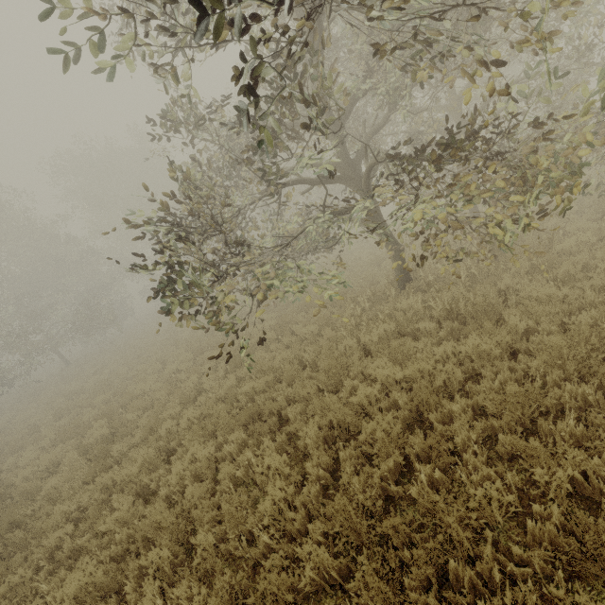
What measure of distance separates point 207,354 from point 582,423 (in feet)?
37.9

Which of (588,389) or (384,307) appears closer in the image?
(588,389)

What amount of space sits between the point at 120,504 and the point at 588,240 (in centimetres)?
1194

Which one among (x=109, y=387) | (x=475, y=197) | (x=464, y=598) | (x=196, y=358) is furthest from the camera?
(x=109, y=387)

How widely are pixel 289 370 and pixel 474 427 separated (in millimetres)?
4576

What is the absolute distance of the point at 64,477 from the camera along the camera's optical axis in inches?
318

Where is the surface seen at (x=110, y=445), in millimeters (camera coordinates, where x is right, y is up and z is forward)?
(-5326, -3965, 8375)

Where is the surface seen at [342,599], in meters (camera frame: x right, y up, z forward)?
(0.45, -3.33, 3.39)

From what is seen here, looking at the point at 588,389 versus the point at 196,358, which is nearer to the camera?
the point at 588,389

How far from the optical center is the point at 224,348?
12844mm

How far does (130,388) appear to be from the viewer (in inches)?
514

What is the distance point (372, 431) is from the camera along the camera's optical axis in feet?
15.6

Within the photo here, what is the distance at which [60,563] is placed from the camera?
5715mm

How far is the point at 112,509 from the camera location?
6.58m

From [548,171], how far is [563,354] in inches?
109

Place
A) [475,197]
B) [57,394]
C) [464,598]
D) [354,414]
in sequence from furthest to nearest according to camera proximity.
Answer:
[57,394]
[354,414]
[475,197]
[464,598]

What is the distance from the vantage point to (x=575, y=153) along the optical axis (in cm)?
418

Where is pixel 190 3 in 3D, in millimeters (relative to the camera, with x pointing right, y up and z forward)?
(-695, 1856, 1877)

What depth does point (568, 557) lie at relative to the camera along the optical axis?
2680 mm

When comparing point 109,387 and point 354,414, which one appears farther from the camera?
point 109,387

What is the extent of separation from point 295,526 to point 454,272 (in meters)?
5.08

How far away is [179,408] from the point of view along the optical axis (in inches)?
345
